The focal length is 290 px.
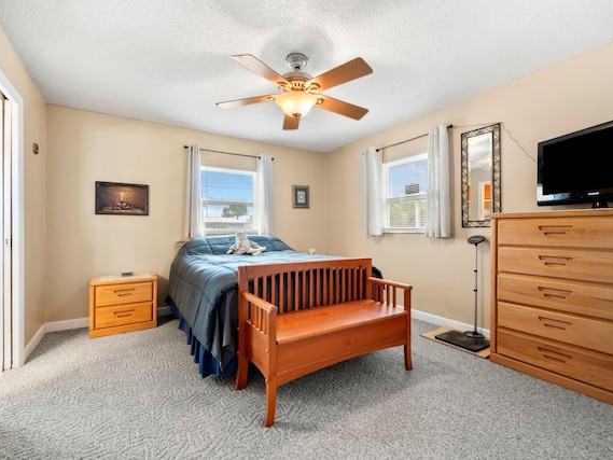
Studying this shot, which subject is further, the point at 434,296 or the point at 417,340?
the point at 434,296

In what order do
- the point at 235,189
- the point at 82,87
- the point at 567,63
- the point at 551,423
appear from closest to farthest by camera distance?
the point at 551,423
the point at 567,63
the point at 82,87
the point at 235,189

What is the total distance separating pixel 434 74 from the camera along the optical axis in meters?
2.63

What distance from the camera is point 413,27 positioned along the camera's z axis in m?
2.02

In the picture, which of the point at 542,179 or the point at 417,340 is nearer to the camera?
the point at 542,179

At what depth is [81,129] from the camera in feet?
11.1

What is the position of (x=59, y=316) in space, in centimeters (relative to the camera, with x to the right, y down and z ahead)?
(-274, 96, 325)

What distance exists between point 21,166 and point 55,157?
41.4 inches

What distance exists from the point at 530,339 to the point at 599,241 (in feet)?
2.75

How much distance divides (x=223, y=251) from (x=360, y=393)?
2.50m

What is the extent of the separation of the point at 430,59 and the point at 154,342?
3.56 meters

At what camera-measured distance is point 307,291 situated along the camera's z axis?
2.35 metres

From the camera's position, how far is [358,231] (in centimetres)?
457

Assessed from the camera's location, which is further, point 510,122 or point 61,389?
point 510,122

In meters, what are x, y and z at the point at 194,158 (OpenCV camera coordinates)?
(-1.50, -0.95, 3.93)

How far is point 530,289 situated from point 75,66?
4.10m

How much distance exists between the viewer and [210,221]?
4.20 metres

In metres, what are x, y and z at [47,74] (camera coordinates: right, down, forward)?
(-2.32, -1.39, 2.62)

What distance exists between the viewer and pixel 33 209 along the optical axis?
2.79m

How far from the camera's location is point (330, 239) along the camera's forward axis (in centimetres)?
518

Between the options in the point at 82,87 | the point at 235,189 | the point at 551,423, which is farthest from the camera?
the point at 235,189

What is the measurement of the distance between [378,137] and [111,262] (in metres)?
3.84

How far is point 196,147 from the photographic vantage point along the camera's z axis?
3939 millimetres
